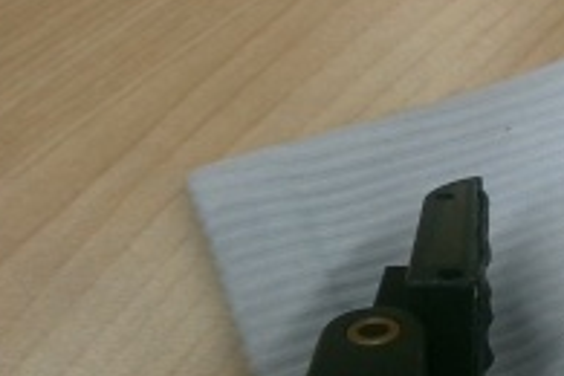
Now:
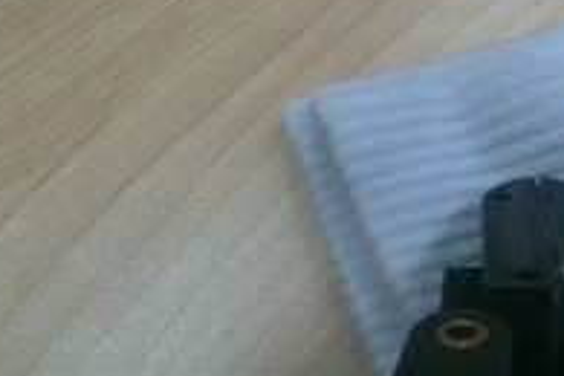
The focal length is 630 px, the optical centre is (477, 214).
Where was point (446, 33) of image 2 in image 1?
[298, 124]
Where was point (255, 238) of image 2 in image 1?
[103, 343]
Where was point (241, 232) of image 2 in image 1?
[88, 338]
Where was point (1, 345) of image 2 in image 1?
out of view
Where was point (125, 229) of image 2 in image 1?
out of view
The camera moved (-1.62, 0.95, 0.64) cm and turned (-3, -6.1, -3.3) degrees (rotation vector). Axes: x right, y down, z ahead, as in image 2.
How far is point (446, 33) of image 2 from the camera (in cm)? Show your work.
Match in image 1: (298, 124)
Lens distortion: small
Corrected for the turn = (298, 124) rotated by (3, 6.1, 3.3) degrees = (374, 84)
Parallax in x = 374 - 446 = -72 px
Pixels from centre = 374 - 477 = -103 px
Depth = (focal length * move right - pixels from centre * move ahead) / parallax = (630 * (-1.62) - (-103) * 0.64) / (-72) = (-1020.6 - (-65.92)) / (-72) = -954.68 / (-72) = 13.3 cm
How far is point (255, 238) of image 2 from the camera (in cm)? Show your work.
Match in image 1: (103, 343)
Lens distortion: small
Corrected for the turn = (103, 343) rotated by (3, 6.1, 3.3) degrees = (186, 284)
Parallax in x = 186 - 255 = -69 px
Pixels from centre = 186 - 477 = -291 px
Depth = (focal length * move right - pixels from centre * move ahead) / parallax = (630 * (-1.62) - (-291) * 0.64) / (-69) = (-1020.6 - (-186.24)) / (-69) = -834.36 / (-69) = 12.1 cm
